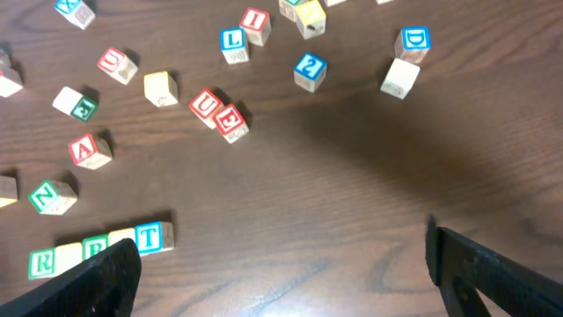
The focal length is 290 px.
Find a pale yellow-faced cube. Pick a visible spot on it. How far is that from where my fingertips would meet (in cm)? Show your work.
Where the fingertips would meet: at (278, 262), depth ≈ 9.5 cm
Pale yellow-faced cube: at (161, 88), depth ≈ 34.9 cm
Forward = object depth - fingertip depth = 34.9 - 9.5 = 25.4 cm
Right of the fingertips ≈ -14.3 cm
Down from the fingertips ≈ -11.9 cm
Total distance = √(forward² + right² + down²) = √(25.4² + (-14.3)² + (-11.9)²) = 31.5 cm
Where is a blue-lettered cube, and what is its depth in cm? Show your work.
Location: (413, 44)
Edge pixels: (395, 45), (430, 45)
Size in the image = 430 - 395 = 35 px
Physical size ≈ 3.9 cm
Depth = focal length · physical size / size in the image = 290 · 3.9 / 35 = 32.3 cm
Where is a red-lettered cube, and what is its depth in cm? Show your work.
Location: (230, 120)
Edge pixels: (222, 110), (240, 137)
Size in the image = √((240 - 222)² + (137 - 110)²) = 32 px
Physical size ≈ 3.9 cm
Depth = focal length · physical size / size in the image = 290 · 3.9 / 32 = 35.3 cm
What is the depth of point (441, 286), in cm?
8.8
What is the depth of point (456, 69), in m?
0.354
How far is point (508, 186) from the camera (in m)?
0.313
